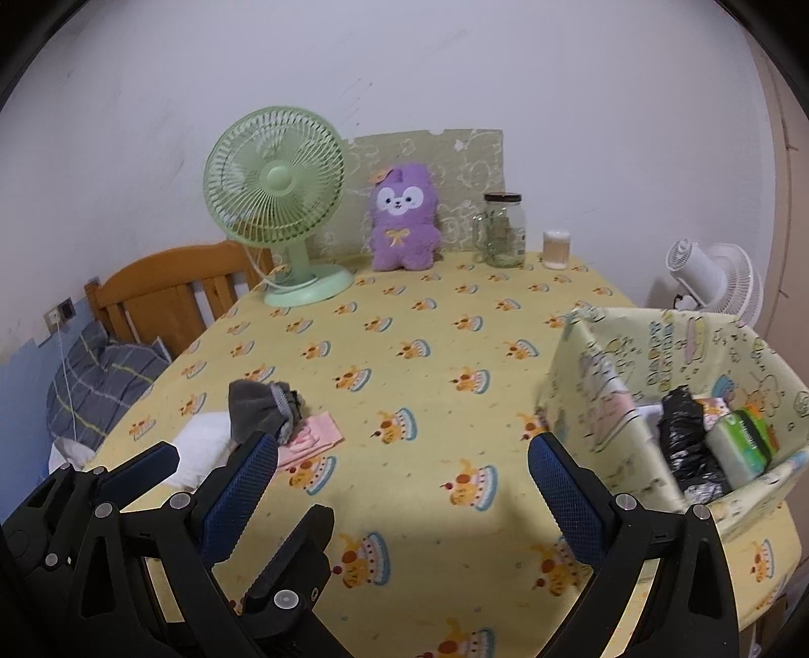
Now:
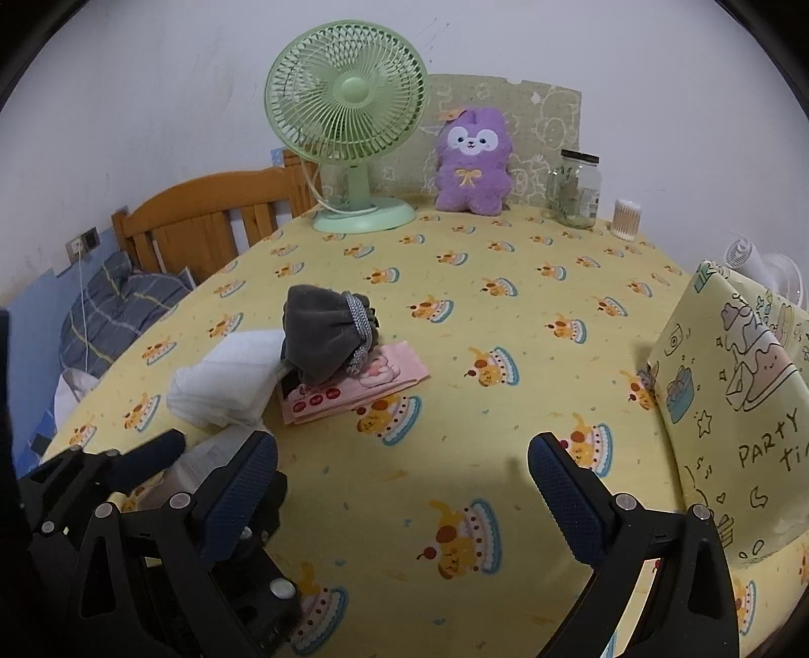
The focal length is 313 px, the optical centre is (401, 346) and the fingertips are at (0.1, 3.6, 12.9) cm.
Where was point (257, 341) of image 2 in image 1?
[213, 423]
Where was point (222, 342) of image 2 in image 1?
[191, 421]
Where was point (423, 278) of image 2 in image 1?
[349, 348]
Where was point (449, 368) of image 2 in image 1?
[360, 431]
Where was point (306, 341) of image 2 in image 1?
[244, 423]
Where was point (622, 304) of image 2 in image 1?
[534, 345]
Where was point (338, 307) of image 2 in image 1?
[265, 395]
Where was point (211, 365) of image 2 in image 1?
[183, 441]
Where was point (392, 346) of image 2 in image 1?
[315, 417]
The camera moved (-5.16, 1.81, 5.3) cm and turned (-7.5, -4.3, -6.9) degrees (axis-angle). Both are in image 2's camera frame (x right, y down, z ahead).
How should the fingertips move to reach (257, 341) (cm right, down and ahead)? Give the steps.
Match in image 1: (213, 423)
Lens distortion: too large to triangulate
Depth: about 18.7 cm
Right of the camera: about -9.4 cm
Down from the camera: about -0.4 cm
From the fingertips = (right, down, depth) - fingertips = (-9.4, -0.4, 18.7) - (0.1, 3.6, 12.9) = (-9.5, -4.0, 5.8) cm
Between the fingers? no
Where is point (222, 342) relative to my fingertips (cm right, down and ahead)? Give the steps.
Match in image 1: (191, 421)
Lens distortion: too large to triangulate
Depth: about 19.1 cm
Right of the camera: about -12.4 cm
Down from the camera: about -0.3 cm
From the fingertips = (right, down, depth) - fingertips = (-12.4, -0.3, 19.1) - (0.1, 3.6, 12.9) = (-12.5, -3.9, 6.2) cm
Between the fingers? no
